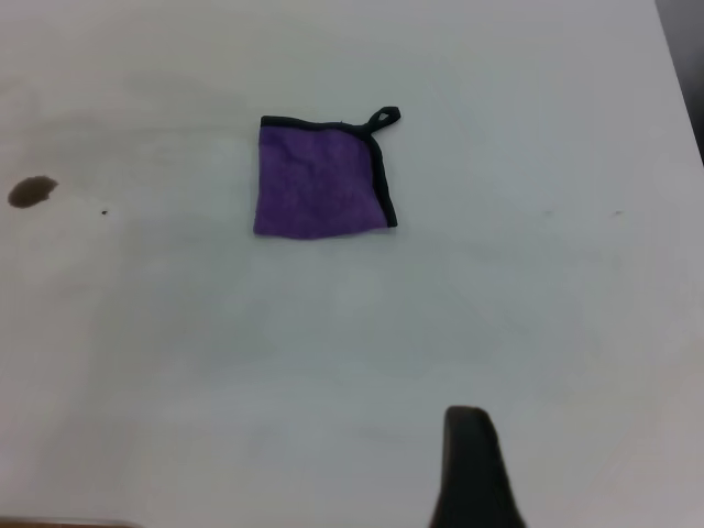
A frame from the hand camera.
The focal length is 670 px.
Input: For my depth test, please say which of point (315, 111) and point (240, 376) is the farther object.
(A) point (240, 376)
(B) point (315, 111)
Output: (B) point (315, 111)
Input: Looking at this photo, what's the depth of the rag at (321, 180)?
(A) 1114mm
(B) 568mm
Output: (B) 568mm
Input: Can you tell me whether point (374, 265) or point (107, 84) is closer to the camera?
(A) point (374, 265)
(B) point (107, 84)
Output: (A) point (374, 265)
